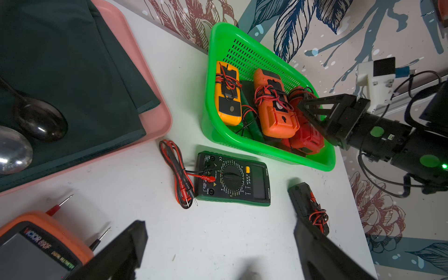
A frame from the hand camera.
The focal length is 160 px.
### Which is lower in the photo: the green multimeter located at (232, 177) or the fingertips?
the fingertips

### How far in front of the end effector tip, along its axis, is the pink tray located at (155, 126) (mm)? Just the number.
190

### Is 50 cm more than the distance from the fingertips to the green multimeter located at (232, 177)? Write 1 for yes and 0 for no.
1

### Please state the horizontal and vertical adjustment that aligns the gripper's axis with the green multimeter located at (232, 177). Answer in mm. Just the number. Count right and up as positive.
(22, -108)

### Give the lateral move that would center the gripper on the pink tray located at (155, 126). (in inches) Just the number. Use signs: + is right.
-4.5

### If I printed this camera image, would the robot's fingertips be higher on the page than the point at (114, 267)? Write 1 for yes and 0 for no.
1

